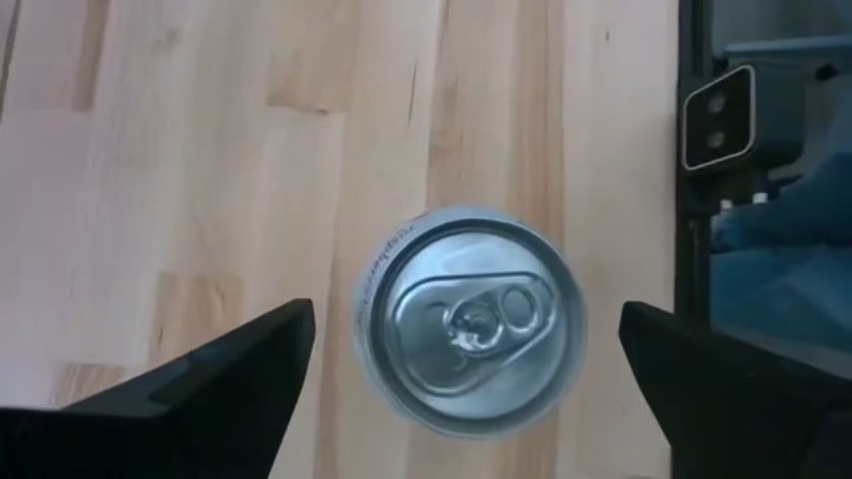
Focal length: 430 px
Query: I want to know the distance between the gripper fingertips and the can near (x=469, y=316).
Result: around 0.002 meters
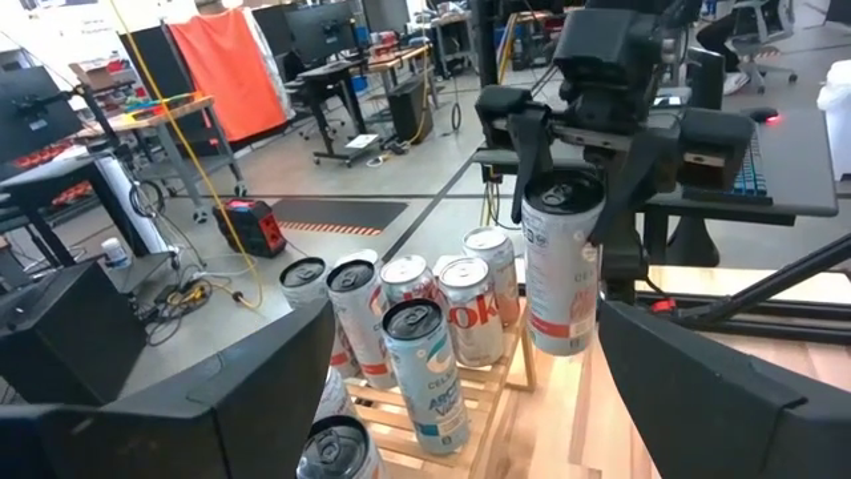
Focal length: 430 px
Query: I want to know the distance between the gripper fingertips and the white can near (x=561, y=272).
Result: around 0.217 meters
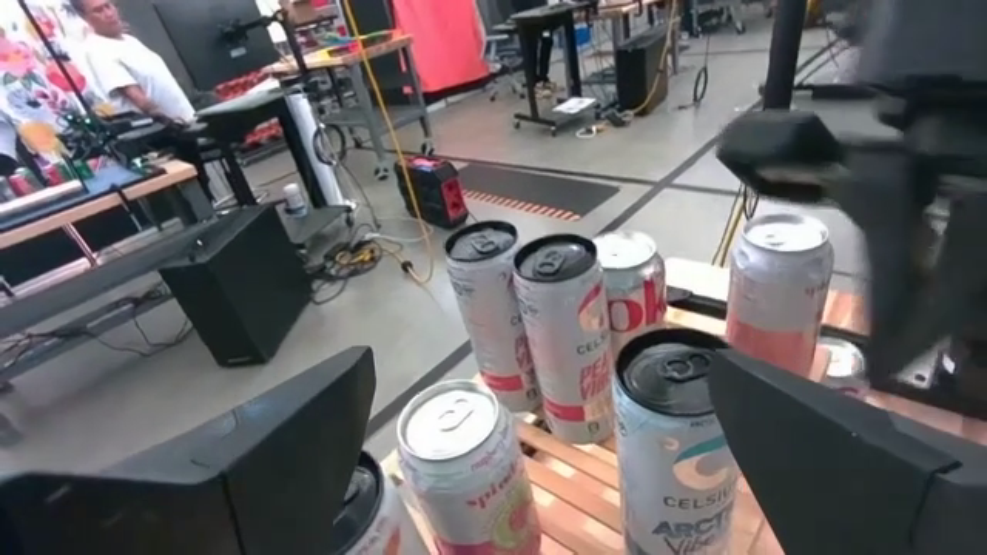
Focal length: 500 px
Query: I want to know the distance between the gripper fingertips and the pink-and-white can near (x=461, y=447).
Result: around 0.150 meters
